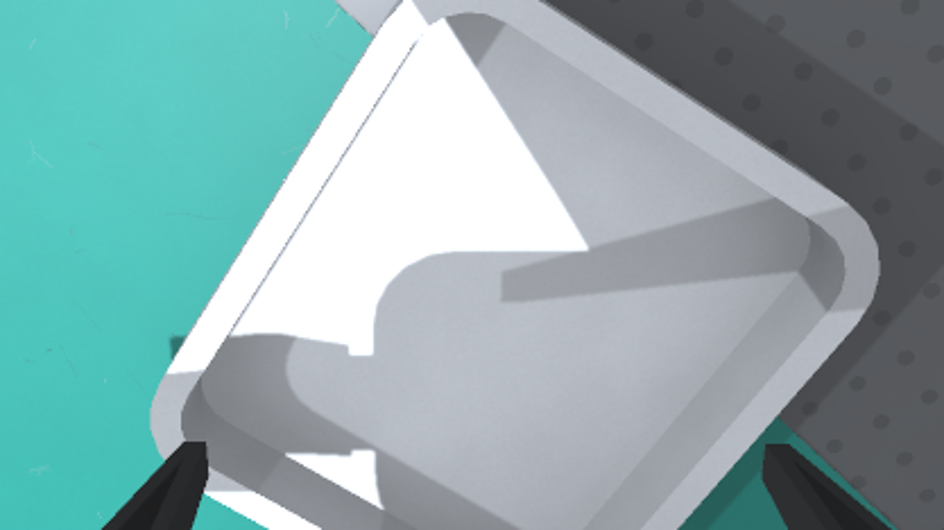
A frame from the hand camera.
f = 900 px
[request] Before grasping the tray at 510,318, what lateral and vertical alignment move is needed?
[reply] Move 9 millimetres to the right and 3 millimetres up.
[request] Shift the hand to face the spot at pixel 494,522: how much over and up or down?
[reply] That's 7 millimetres to the right and 48 millimetres down.
[request] How far are the pincers' tips from the spot at pixel 899,150?
[reply] It measures 107 millimetres.
[request] How far does the hand need to go straight ahead to be even with the tray at 510,318?
[reply] About 46 millimetres along the axis.
